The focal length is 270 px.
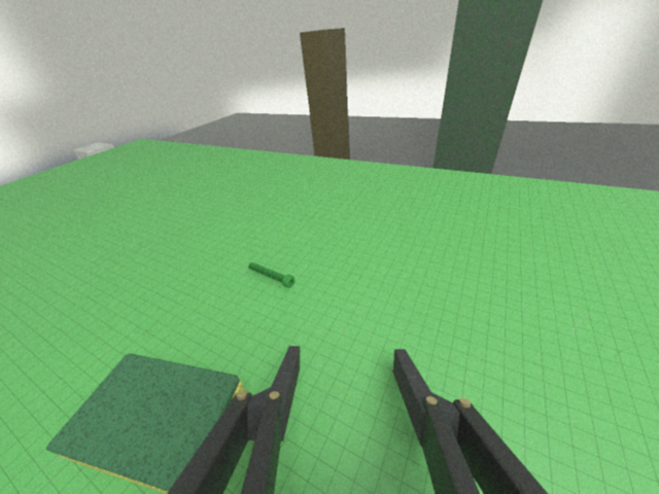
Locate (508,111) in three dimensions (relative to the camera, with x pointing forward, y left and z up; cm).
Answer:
(163.9, -108.6, 82.3)

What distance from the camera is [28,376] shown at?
0.688 feet

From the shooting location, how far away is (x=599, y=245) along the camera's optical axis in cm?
26.8

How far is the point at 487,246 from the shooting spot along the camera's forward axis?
282 millimetres

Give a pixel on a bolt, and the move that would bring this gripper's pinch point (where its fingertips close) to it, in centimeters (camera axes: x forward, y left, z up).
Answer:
[263,271], offset (9.2, 7.8, 5.0)

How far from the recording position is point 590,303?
217mm

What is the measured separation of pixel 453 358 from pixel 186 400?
0.175 meters

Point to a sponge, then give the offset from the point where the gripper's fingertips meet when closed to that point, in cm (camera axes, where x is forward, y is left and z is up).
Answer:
(146, 420), offset (-2.6, 11.4, -2.3)

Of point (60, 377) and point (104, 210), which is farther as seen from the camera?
point (104, 210)

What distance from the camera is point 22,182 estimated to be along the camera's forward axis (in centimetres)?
56.8

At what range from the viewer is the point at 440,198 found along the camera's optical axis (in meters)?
0.368

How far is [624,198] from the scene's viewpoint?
1.081 ft

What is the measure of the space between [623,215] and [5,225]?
2.747 ft

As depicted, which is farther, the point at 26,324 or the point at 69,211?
the point at 69,211

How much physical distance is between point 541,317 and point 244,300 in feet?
0.815

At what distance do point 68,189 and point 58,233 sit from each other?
19.1 cm

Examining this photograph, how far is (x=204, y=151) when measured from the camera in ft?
2.056

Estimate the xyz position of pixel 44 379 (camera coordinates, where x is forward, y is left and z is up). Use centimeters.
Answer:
(20.6, 21.8, -10.1)

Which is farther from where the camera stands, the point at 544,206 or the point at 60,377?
the point at 544,206
